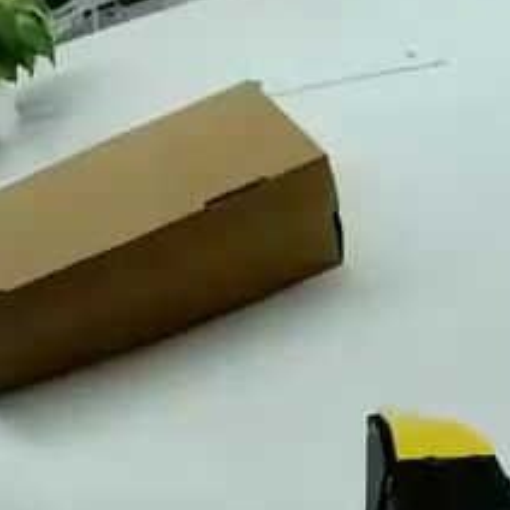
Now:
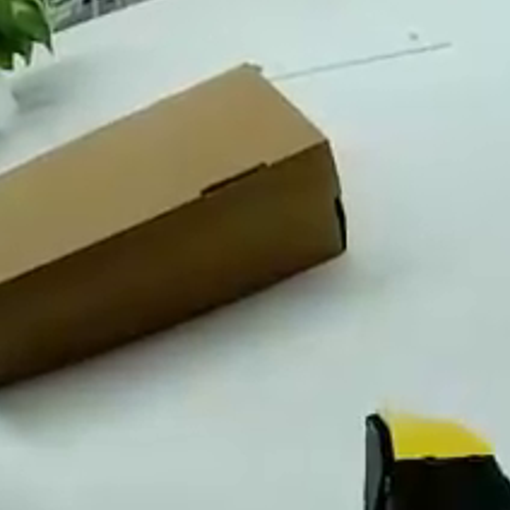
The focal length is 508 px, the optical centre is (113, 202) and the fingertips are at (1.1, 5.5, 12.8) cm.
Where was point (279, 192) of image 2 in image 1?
[280, 205]
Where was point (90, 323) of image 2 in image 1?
[94, 330]
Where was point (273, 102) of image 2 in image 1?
[273, 117]
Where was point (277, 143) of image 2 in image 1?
[278, 157]
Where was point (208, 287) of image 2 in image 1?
[207, 297]
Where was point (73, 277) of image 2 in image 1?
[71, 288]
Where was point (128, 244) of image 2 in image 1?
[127, 255]
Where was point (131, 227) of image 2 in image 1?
[138, 236]
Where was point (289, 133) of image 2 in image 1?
[289, 148]
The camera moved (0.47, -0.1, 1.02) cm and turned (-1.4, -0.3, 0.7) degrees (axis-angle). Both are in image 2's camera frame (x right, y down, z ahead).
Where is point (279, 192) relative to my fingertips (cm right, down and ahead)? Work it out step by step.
Match in image 1: (280, 205)
Lens distortion: small
Without the rotation = (280, 205) rotated by (1.4, 0.3, -0.7) degrees = (283, 191)
Parallax in x = 283 - 279 = 4 px, too small to triangulate
Estimated depth ≈ 28.2 cm
Right of the camera ≈ 9.6 cm
Down from the camera ≈ -0.6 cm
From the fingertips = (right, down, depth) - fingertips = (9.6, -0.6, 28.2) - (1.1, 5.5, 12.8) = (8.5, -6.1, 15.4) cm
If I closed now, would that point be between the fingertips? no
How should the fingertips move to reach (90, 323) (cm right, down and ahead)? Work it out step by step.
Match in image 1: (94, 330)
Lens distortion: small
Without the rotation = (94, 330) rotated by (1.4, 0.3, -0.7) degrees = (98, 317)
Parallax in x = 98 - 90 = 8 px, too small to triangulate
Estimated depth ≈ 32.5 cm
Right of the camera ≈ -1.5 cm
Down from the camera ≈ 7.9 cm
From the fingertips = (right, down, depth) - fingertips = (-1.5, 7.9, 32.5) - (1.1, 5.5, 12.8) = (-2.6, 2.4, 19.7) cm
If I closed now, would that point be between the fingertips? no
